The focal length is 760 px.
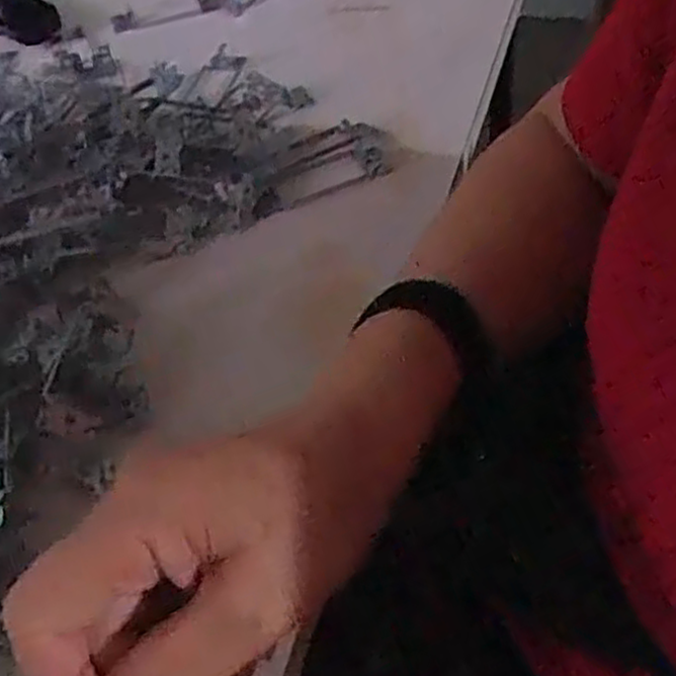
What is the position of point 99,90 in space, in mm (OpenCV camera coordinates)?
(-207, -215, 652)

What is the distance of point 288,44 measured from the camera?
0.666m

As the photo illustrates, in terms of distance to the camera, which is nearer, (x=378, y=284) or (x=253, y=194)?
(x=378, y=284)

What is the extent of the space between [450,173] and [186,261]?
197 mm

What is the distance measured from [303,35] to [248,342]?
0.343m

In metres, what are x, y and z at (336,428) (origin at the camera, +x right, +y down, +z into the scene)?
(0.000, 0.032, 0.275)

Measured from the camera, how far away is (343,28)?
673 millimetres

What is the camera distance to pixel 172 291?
1.624 feet

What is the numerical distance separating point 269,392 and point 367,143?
0.716ft

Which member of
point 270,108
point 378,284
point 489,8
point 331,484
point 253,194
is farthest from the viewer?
point 489,8

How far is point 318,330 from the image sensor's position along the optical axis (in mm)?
473

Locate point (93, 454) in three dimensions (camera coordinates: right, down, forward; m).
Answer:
(-0.132, 0.063, 0.419)

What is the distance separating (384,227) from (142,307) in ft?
0.553

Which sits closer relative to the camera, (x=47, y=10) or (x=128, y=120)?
(x=128, y=120)

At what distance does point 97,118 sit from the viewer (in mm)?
569

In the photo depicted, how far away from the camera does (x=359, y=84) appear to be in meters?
0.626

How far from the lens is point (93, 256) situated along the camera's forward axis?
0.508 m

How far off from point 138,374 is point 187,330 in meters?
0.042

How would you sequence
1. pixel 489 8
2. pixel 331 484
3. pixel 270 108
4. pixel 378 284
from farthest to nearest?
pixel 489 8 > pixel 270 108 > pixel 378 284 > pixel 331 484

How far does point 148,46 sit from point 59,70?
8.9 cm

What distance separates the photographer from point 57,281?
49.6cm

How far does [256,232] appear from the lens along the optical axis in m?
0.530

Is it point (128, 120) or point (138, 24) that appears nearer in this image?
point (128, 120)
